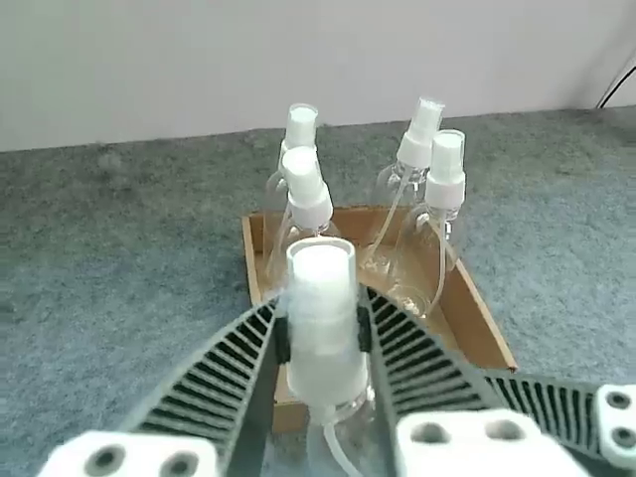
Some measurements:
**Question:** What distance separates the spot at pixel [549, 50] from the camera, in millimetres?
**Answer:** 600

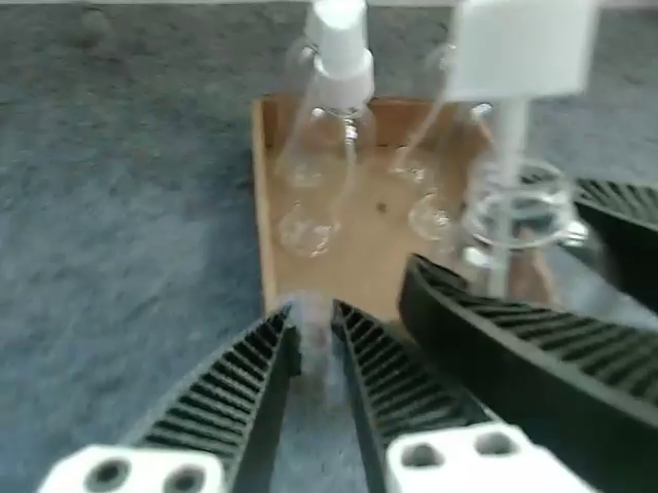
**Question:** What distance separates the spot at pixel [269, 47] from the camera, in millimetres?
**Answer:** 483

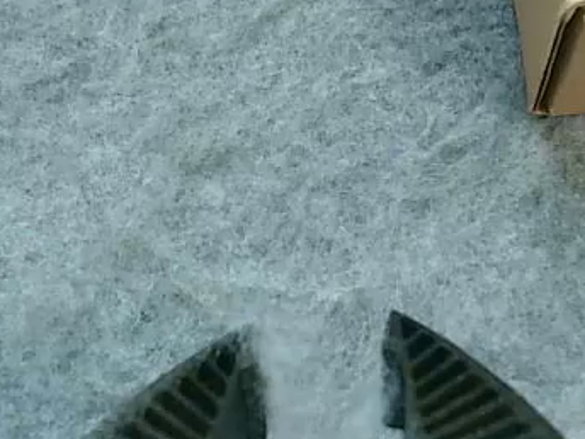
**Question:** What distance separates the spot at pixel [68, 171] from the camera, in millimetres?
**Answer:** 186

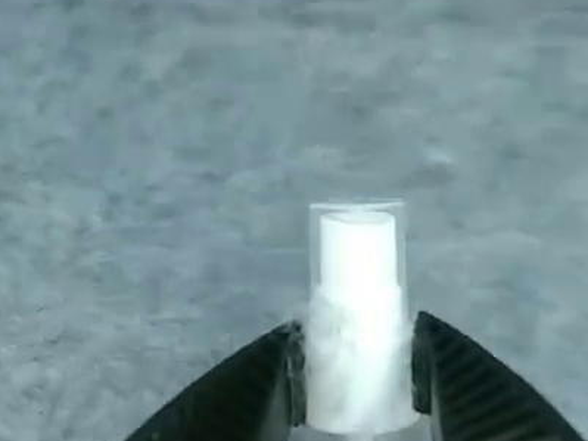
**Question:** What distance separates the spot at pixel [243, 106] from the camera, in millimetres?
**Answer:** 155

